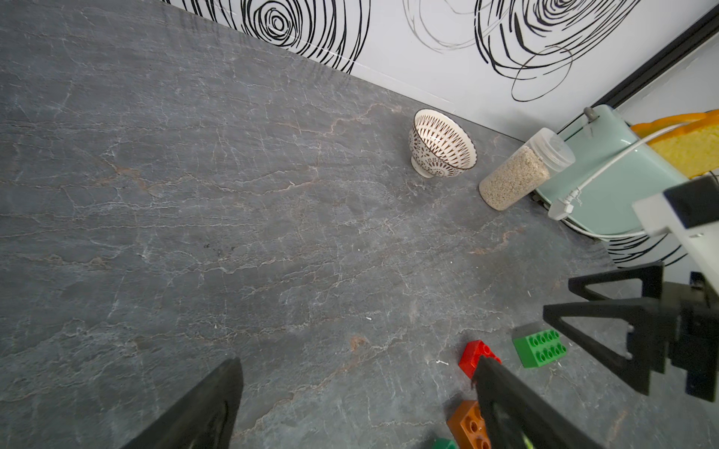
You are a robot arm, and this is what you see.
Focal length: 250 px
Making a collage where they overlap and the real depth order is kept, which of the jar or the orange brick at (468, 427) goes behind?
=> the jar
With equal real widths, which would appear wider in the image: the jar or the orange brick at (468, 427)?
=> the orange brick
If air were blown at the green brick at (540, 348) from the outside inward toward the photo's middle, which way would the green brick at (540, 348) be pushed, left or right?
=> left
